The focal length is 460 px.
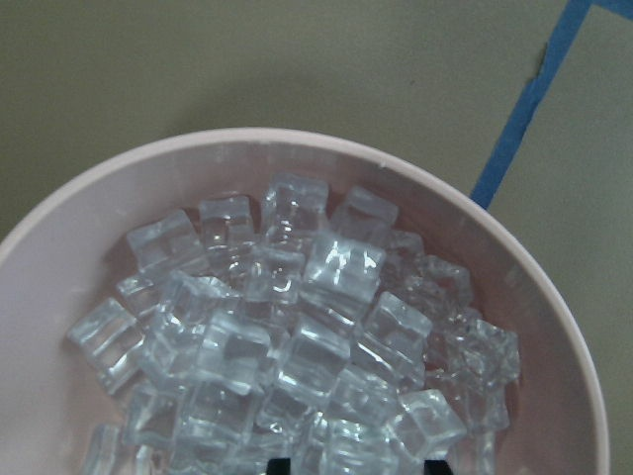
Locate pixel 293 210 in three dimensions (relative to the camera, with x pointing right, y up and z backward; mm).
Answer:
(-9, 9, -166)

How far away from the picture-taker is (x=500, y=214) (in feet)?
0.716

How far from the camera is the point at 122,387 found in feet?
0.614

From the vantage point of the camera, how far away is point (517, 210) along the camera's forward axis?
0.714ft

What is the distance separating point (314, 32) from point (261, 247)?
11.2 cm

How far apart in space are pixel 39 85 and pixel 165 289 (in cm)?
13.1

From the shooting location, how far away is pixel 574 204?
0.707 ft

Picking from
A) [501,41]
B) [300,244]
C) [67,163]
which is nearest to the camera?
[300,244]

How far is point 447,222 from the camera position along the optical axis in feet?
0.462

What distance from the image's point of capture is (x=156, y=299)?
18.1cm

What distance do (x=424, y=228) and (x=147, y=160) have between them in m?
0.098

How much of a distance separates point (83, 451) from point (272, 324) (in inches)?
4.08

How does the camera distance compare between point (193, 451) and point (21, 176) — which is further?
point (21, 176)

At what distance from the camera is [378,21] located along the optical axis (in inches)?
8.29

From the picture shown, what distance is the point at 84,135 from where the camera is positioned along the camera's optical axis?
0.226 metres

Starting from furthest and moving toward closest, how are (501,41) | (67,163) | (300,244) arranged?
1. (67,163)
2. (501,41)
3. (300,244)

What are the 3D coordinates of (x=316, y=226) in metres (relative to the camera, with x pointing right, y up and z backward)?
(0.000, 0.004, -0.165)

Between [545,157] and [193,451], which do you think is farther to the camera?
[545,157]

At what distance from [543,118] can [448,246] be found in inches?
3.69

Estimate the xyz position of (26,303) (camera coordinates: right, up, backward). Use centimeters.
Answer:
(-9.8, -2.3, -15.3)

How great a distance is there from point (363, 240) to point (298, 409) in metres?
0.067

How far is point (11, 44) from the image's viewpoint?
223 millimetres
